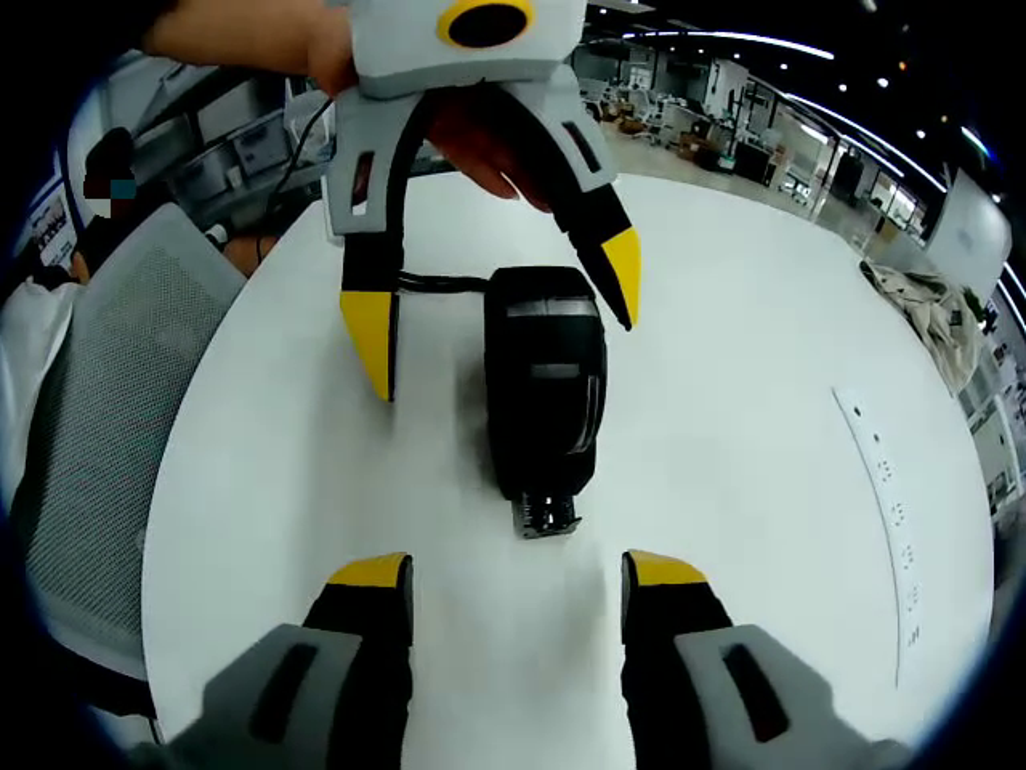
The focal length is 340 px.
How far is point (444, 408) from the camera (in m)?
0.190
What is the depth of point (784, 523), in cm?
14.6
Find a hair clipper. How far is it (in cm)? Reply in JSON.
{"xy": [545, 395], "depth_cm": 11.4}
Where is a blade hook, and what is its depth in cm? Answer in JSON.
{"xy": [545, 514], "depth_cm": 14.0}
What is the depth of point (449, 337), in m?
0.222
